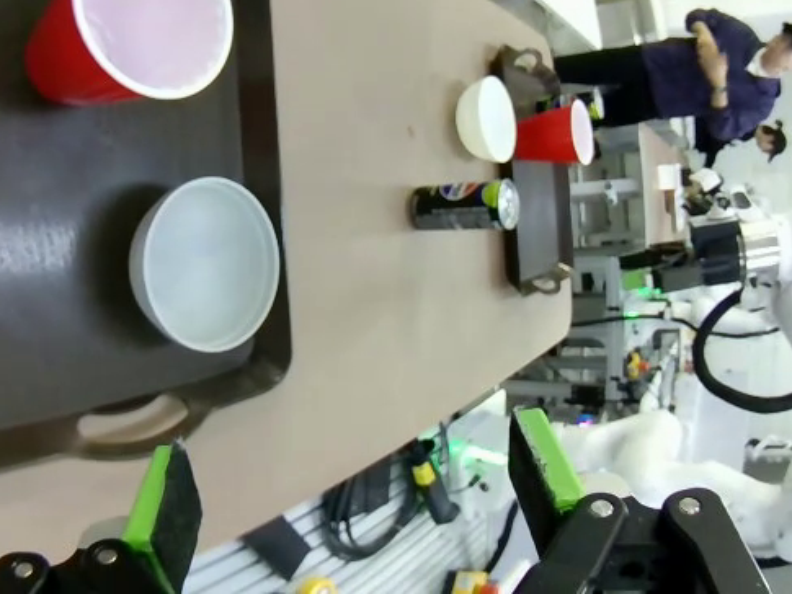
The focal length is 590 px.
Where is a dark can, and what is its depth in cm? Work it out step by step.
Location: (453, 206)
Edge pixels: (410, 204), (518, 204)
Size in pixels = 518 - 410 = 108 px
Real size ≈ 12.3 cm
Depth = focal length * real size / size in pixels = 590 * 12.3 / 108 = 67.2 cm
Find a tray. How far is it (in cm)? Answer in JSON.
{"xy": [28, 193], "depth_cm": 34.6}
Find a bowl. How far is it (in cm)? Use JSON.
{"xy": [203, 255], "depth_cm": 43.2}
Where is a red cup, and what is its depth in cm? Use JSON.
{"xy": [556, 136], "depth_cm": 88.1}
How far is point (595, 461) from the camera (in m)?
0.883
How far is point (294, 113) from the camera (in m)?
0.542
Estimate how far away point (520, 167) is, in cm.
93.6
